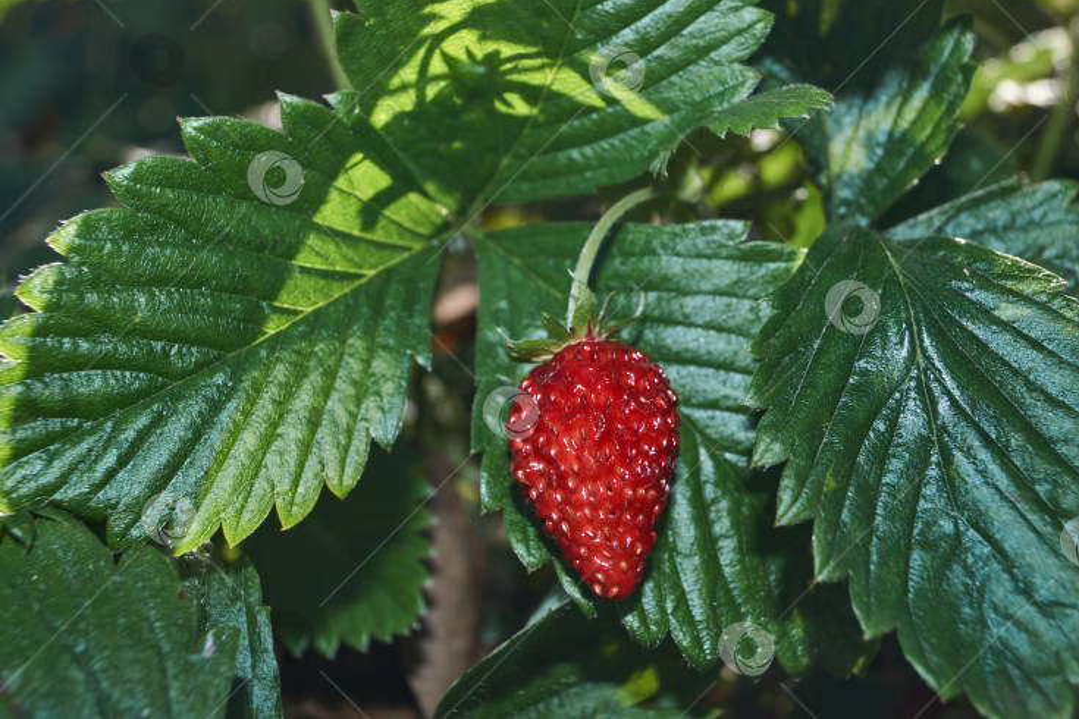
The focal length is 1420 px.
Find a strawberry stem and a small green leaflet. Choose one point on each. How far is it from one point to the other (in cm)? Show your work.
Strawberry stem: at (593, 250), depth ≈ 10.6 cm
Small green leaflet: at (718, 433), depth ≈ 10.8 cm
Difference across the image ≈ 1.7 cm
Depth difference = 10.8 - 10.6 = 0.2 cm
Total distance = sqrt(difference across the image^2 + depth difference^2) = sqrt(1.7^2 + 0.2^2) = 1.7 cm
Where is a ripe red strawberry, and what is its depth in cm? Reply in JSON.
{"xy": [596, 457], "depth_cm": 9.7}
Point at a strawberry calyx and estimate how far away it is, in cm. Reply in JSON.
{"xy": [580, 297], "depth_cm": 10.3}
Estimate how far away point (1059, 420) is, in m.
0.098
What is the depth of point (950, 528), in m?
0.097
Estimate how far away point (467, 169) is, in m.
0.116
